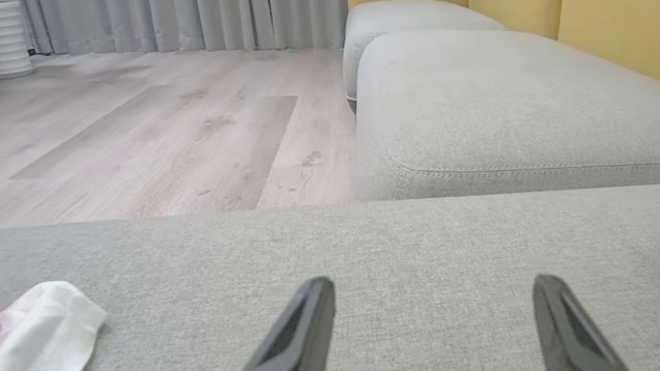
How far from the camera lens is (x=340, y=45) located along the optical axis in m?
3.636

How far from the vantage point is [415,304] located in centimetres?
24.7

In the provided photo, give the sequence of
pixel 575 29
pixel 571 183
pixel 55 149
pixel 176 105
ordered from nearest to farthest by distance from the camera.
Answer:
1. pixel 571 183
2. pixel 575 29
3. pixel 55 149
4. pixel 176 105

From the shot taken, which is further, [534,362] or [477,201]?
[477,201]

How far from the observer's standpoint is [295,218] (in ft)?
1.236

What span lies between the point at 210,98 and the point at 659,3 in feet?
6.059

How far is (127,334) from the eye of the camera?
0.256 meters

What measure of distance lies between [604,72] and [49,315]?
91.3 cm

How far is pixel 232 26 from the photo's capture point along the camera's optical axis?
3.634 meters

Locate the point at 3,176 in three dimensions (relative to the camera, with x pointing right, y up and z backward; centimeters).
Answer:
(-91.8, 1.6, -163.7)

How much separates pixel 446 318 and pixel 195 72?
2950 mm

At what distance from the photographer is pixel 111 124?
2.084 metres

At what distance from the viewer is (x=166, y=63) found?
3.271 metres

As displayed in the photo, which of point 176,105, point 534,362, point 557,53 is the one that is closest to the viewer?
point 534,362

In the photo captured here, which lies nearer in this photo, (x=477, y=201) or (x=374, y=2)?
(x=477, y=201)

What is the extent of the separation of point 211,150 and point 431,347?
1.590 meters

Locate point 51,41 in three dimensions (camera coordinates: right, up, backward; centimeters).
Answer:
(-174.0, 89.4, -370.6)

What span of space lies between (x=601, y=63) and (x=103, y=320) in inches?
39.74

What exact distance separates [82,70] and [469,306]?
3.278 meters

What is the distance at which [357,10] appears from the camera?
240.1 centimetres

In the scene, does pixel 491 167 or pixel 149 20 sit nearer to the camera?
pixel 491 167

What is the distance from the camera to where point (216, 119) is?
2.069 metres

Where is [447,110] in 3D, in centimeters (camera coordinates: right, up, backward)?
(15.8, 10.2, -68.4)
